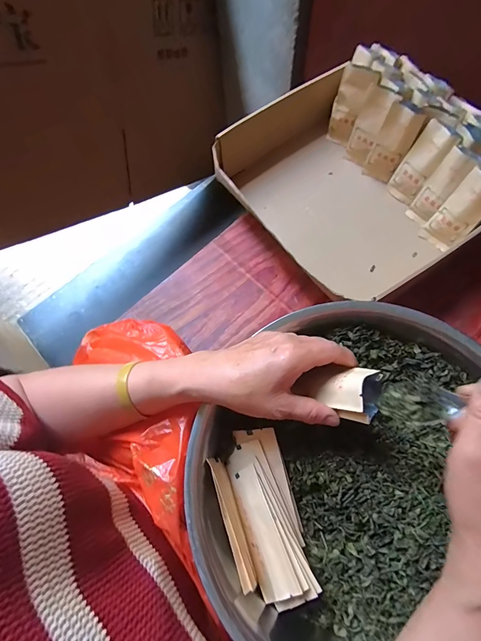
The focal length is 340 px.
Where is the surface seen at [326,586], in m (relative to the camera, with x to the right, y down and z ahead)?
(0.082, 0.254, 0.327)

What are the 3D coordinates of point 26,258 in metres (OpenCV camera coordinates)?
(-0.757, -0.220, 1.210)

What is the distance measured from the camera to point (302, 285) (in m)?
0.492

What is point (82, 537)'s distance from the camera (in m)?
0.239

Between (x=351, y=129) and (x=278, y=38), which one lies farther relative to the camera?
(x=278, y=38)

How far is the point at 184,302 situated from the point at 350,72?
1.363 feet

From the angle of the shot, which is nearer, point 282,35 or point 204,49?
point 282,35

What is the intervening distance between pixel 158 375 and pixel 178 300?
0.191 metres

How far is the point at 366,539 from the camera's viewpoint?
321mm

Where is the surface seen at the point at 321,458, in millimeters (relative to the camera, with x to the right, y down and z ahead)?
(80, 136, 338)

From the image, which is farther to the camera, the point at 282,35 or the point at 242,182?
the point at 282,35

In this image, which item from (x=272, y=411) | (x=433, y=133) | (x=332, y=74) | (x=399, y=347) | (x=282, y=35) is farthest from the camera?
(x=282, y=35)

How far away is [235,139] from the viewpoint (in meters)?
0.505

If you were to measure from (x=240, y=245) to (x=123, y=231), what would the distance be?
34.89 inches

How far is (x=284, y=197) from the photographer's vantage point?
54.7 cm

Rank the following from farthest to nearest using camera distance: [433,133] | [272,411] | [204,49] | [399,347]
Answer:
[204,49], [433,133], [399,347], [272,411]

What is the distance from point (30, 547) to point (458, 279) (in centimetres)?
53.8

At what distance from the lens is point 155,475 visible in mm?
311

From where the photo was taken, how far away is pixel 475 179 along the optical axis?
423 millimetres

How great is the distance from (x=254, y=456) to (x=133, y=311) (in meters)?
0.260

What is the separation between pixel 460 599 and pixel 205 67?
1.058m

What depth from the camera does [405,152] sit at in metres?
0.496

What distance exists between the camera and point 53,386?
34.4 centimetres
